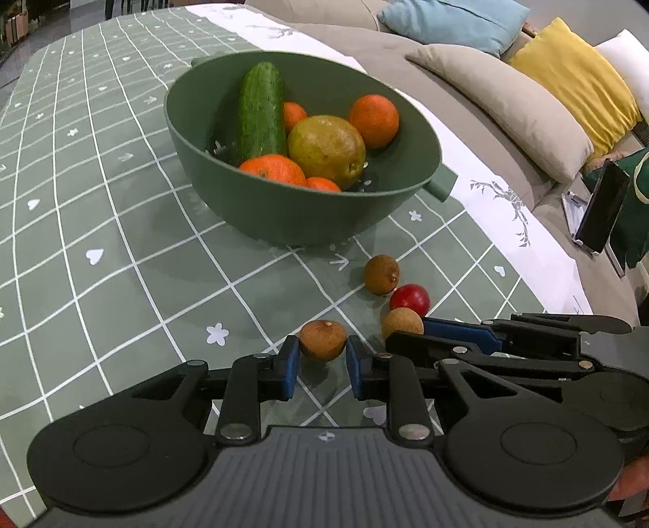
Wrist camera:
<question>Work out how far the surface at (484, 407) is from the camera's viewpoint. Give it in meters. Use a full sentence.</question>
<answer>Along the camera's viewing axis, the surface at (484, 407) is 0.063 m out.</answer>
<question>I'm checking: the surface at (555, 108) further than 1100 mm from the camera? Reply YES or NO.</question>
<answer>NO</answer>
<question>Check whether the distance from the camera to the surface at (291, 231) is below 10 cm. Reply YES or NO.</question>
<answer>NO</answer>
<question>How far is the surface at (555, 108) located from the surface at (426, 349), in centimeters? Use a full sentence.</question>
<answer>A straight line from the surface at (555, 108) to the surface at (426, 349) would be 73.0 cm long.</answer>
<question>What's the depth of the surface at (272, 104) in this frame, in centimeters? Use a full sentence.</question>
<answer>From the lens, the surface at (272, 104) is about 20.5 cm away.</answer>
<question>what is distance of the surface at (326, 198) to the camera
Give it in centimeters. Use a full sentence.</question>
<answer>The depth of the surface at (326, 198) is 13.8 cm.</answer>
